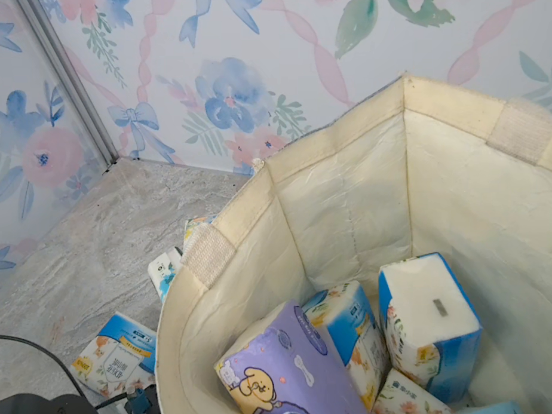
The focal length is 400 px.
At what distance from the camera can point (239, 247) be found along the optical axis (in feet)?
1.086

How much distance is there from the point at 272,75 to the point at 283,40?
2.30 inches

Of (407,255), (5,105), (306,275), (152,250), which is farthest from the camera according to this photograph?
(5,105)

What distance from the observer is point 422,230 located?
44.7 centimetres

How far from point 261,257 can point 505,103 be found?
8.63 inches

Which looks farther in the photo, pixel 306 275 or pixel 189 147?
pixel 189 147

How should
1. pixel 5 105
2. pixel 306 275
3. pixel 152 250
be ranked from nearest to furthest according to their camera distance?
pixel 306 275 < pixel 152 250 < pixel 5 105

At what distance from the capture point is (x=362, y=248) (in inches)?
18.82

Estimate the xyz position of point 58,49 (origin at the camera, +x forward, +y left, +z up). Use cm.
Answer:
(83.4, 46.1, 30.8)

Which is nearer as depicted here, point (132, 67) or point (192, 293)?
point (192, 293)

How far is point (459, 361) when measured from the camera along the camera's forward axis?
0.388 meters

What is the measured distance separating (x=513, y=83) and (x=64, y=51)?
824 millimetres

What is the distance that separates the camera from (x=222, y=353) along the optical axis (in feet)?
1.076

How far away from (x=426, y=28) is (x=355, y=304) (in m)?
0.344

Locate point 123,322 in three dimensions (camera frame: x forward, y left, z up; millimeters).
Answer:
(515, 204, -144)

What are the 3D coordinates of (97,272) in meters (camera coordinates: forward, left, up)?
(0.694, 0.322, -0.110)

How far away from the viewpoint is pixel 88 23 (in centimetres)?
76.4

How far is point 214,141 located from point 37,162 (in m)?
0.386

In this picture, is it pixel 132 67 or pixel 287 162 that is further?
pixel 132 67

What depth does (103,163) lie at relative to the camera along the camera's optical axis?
0.991 metres

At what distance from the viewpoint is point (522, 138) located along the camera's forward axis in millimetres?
305

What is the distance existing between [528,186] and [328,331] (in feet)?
0.633

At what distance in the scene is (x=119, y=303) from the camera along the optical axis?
63.4cm
